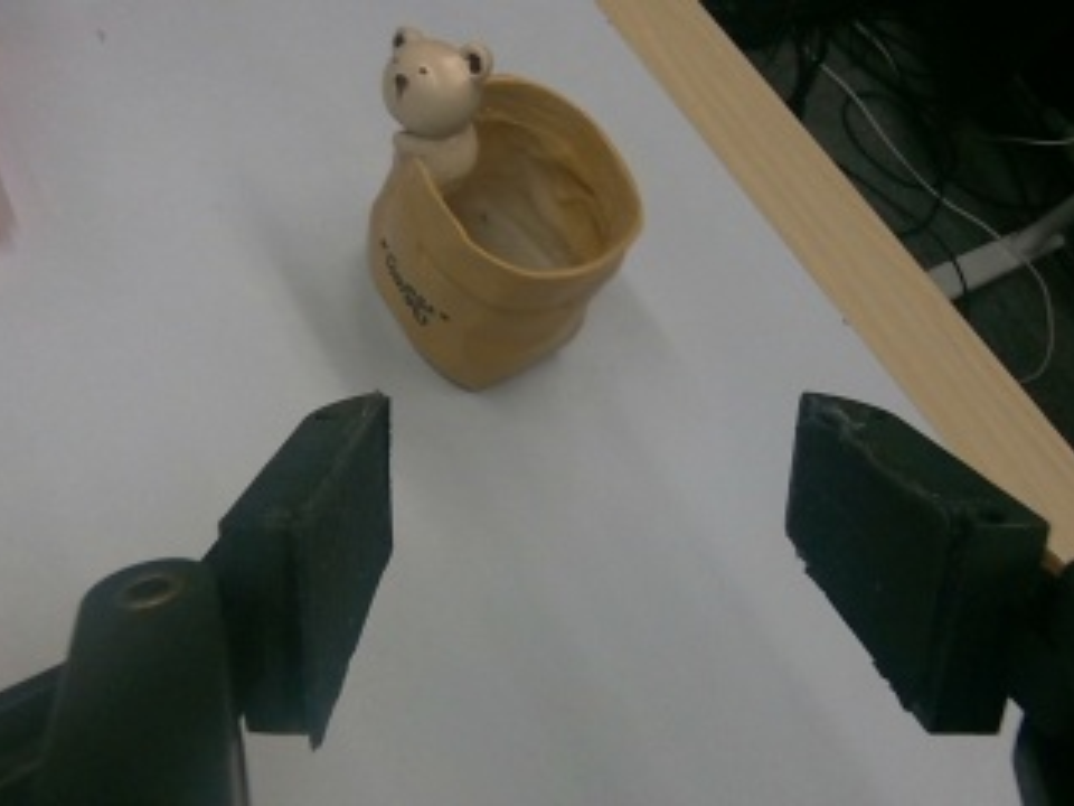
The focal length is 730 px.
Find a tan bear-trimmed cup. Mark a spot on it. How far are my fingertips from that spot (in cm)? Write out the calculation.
Where the fingertips would meet: at (583, 443), depth ~ 11.2 cm
Tan bear-trimmed cup: at (451, 243), depth ~ 20.5 cm
Ahead = object depth - fingertip depth = 20.5 - 11.2 = 9.3 cm
Right of the fingertips ~ -3.0 cm
Down from the fingertips ~ -5.1 cm
Distance = sqrt(ahead**2 + right**2 + down**2) = sqrt(9.3**2 + (-3.0)**2 + (-5.1)**2) = 11.0 cm
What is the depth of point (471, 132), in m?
0.20
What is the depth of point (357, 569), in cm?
8.1
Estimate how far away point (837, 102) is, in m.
1.48
